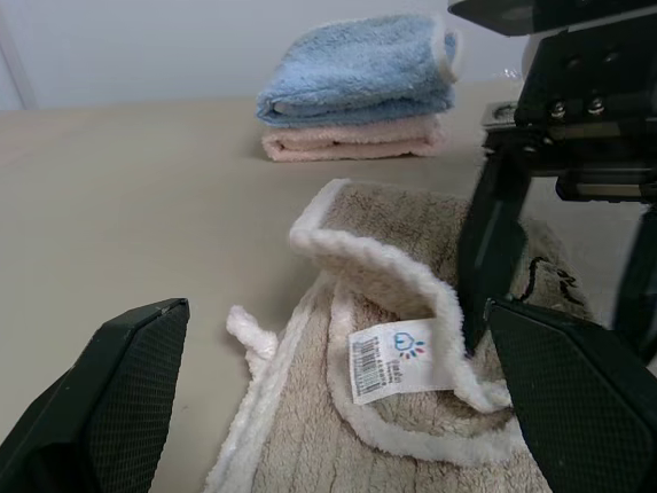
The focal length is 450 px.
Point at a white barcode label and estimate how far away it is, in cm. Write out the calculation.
Pixel: (388, 359)
Endpoints: (349, 368), (433, 353)
Size in pixels = √((433 − 349)² + (368 − 353)²) = 85 px
Physical size ≈ 2.7 cm
Depth = focal length × physical size ÷ size in pixels = 450 × 2.7 ÷ 85 = 14.3 cm
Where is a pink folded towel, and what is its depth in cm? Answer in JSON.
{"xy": [349, 139], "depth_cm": 38.2}
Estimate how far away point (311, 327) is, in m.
0.186
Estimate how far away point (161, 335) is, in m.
0.085
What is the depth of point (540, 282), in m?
0.171
